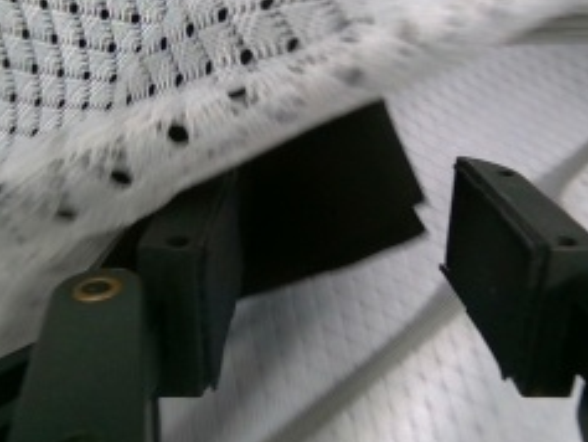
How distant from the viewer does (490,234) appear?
91mm

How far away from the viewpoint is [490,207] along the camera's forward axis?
0.301 feet

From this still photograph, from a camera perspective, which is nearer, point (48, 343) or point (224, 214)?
point (48, 343)

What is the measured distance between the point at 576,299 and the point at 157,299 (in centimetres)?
6.1

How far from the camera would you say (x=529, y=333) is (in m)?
0.079

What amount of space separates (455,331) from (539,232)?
97mm

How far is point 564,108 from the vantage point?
0.729ft

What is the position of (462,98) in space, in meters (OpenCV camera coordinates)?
(0.069, -0.050, 0.214)

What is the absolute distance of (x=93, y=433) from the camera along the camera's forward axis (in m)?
0.052

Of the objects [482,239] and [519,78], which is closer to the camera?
[482,239]

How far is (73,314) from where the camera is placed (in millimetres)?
69

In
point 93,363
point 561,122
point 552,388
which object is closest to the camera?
point 93,363

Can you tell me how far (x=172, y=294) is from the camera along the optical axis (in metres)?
0.080

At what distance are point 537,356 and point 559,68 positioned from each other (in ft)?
0.632

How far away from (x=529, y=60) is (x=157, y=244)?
0.680ft

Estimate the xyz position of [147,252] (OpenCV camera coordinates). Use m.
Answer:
(-0.021, 0.004, 0.079)

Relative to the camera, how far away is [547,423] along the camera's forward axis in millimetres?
162
